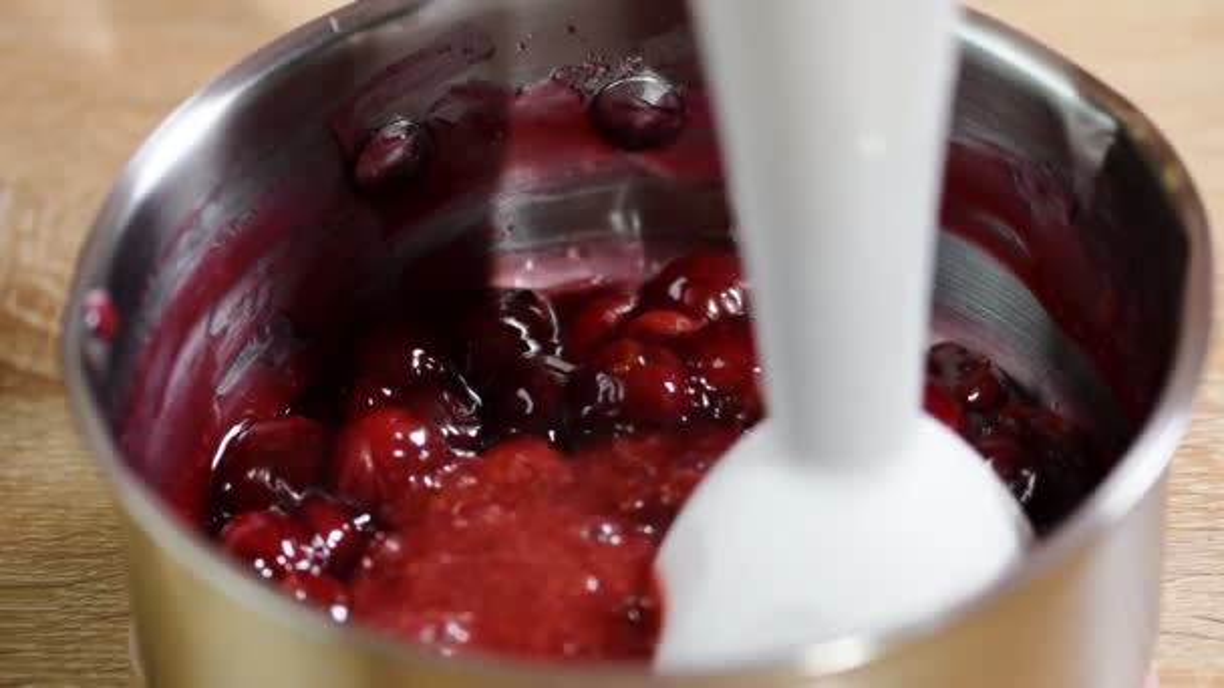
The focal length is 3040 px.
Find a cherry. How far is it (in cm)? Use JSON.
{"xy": [1039, 461], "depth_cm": 50.2}
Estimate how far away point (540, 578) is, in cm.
46.7
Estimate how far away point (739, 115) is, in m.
0.400
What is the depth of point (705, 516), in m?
0.448
